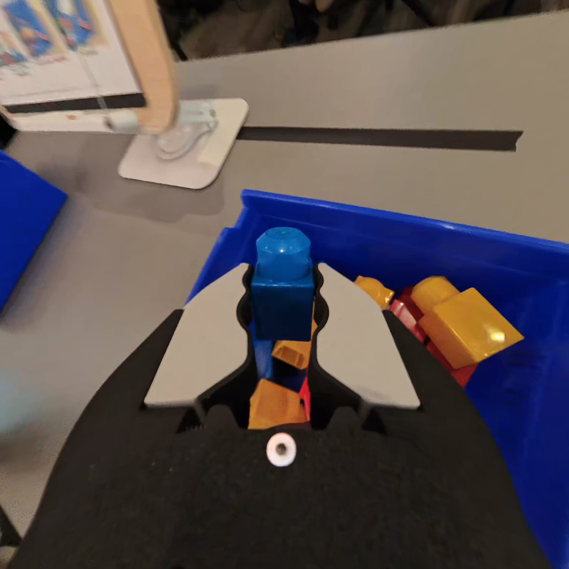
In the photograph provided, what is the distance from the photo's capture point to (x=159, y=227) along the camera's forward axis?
361mm

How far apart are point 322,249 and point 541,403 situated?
0.16m

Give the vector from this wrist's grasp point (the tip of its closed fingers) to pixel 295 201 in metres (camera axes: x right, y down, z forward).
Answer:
(0.009, -0.050, 0.027)

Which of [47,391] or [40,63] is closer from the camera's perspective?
[40,63]

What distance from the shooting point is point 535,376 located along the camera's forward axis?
12.4 cm

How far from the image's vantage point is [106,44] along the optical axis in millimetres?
198

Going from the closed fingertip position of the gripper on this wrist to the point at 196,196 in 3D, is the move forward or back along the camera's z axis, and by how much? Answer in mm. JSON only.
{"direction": "forward", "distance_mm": 212}

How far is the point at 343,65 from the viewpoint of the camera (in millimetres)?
335

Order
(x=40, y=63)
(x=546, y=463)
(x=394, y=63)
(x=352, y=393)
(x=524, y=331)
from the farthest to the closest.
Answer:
1. (x=394, y=63)
2. (x=40, y=63)
3. (x=524, y=331)
4. (x=546, y=463)
5. (x=352, y=393)

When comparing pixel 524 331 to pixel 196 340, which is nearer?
pixel 196 340

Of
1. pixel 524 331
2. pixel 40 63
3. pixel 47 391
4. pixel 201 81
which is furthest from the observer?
pixel 201 81

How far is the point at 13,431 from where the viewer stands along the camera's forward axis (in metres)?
0.34

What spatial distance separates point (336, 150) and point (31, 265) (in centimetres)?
57.1

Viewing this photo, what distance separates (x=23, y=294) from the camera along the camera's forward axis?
0.42 metres

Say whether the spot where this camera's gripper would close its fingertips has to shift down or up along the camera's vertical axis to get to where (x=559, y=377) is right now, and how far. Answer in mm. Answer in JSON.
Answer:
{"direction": "down", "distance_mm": 53}

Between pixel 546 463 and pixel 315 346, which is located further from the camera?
pixel 546 463

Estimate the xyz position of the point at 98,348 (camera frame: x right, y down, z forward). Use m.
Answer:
(-0.256, 0.089, 0.329)

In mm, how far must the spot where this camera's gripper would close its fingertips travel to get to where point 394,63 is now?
349

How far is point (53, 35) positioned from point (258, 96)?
0.795ft

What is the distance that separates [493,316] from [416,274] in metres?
0.05

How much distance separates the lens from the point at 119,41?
19.1cm

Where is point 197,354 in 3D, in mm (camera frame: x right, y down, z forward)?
(-27, 22, 75)

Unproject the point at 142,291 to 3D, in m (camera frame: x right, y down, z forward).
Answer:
(-0.200, 0.010, 0.335)

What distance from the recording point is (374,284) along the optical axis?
177 mm

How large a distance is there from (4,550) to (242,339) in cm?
75.1

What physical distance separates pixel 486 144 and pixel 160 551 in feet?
1.15

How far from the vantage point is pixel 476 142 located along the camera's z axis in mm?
243
